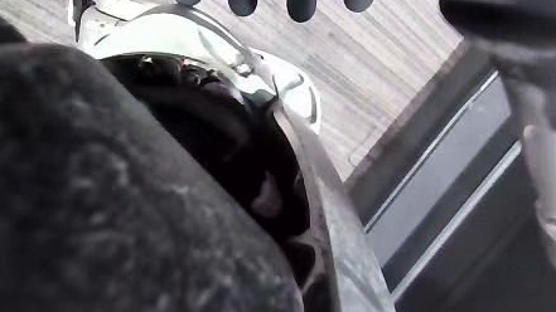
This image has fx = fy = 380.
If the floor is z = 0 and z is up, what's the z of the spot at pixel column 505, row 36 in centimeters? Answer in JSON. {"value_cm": 59}
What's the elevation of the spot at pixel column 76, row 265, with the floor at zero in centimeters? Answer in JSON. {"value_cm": 60}
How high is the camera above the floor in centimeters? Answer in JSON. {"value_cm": 64}
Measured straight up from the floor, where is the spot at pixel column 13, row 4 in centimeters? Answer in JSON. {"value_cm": 0}
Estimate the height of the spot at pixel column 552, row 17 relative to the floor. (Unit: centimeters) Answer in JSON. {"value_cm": 60}
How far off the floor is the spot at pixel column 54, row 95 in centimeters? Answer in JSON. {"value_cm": 58}
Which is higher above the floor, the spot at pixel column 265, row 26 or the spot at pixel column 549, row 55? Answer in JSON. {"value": "spot at pixel column 549, row 55"}
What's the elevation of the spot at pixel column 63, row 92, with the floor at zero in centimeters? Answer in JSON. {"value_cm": 58}
